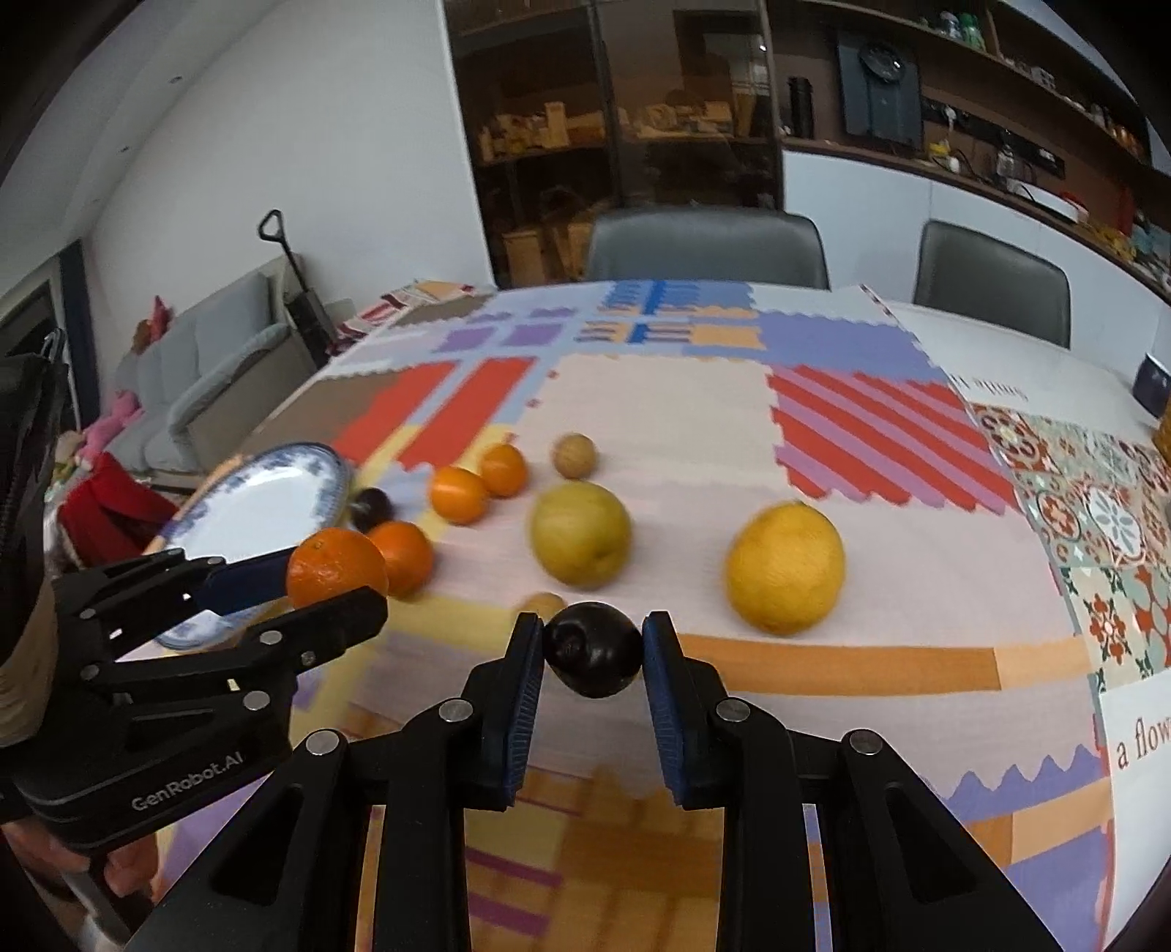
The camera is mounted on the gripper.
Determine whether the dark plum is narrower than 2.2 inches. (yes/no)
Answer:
Yes.
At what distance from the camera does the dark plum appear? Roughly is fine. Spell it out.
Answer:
Four inches.
